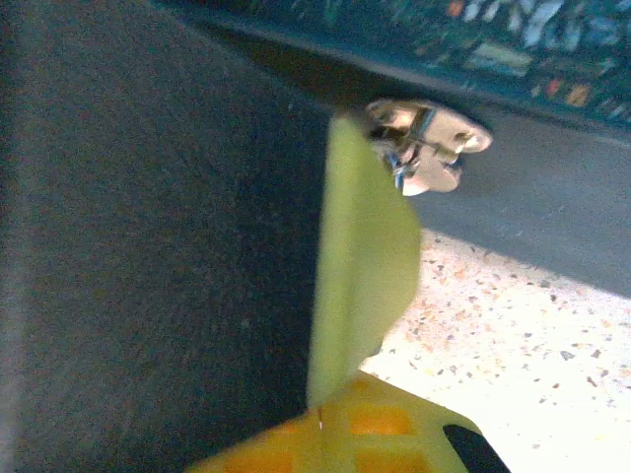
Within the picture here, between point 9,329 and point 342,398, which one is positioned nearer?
point 9,329

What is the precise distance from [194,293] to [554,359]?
0.483 feet

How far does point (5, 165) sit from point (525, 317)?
0.157 meters

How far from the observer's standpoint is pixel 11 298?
0.108 ft

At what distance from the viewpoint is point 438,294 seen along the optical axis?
0.149 m

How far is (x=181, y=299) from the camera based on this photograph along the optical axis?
39 millimetres

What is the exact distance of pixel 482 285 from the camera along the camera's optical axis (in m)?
0.147

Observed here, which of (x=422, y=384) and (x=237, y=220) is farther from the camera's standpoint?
(x=422, y=384)

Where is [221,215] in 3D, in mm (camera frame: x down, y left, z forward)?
(-3, 10, 41)

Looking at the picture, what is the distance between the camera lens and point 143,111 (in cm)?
3.6

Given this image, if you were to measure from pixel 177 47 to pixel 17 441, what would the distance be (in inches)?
1.52

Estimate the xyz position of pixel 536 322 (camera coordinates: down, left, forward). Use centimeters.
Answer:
(3.1, -8.2, 14.3)

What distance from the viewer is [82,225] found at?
3.4 cm

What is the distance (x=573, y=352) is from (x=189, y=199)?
0.504 feet

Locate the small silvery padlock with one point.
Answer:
[426,149]

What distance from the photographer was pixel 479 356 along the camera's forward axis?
0.145 metres

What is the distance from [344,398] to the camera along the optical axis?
0.231 feet

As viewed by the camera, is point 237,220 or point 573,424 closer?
point 237,220
